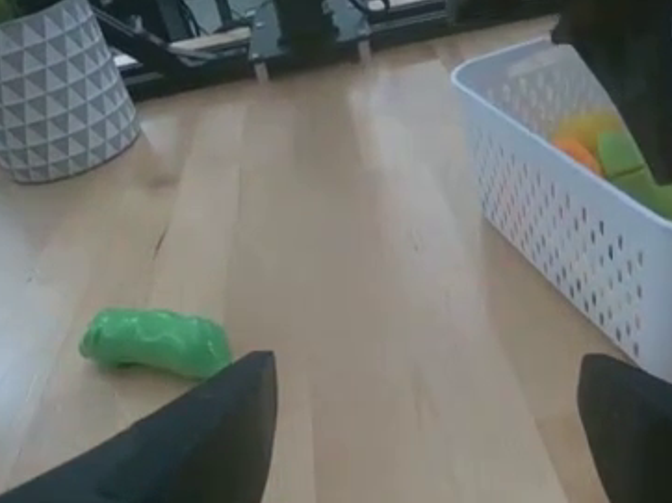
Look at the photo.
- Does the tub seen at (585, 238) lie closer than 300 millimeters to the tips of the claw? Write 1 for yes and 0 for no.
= 1
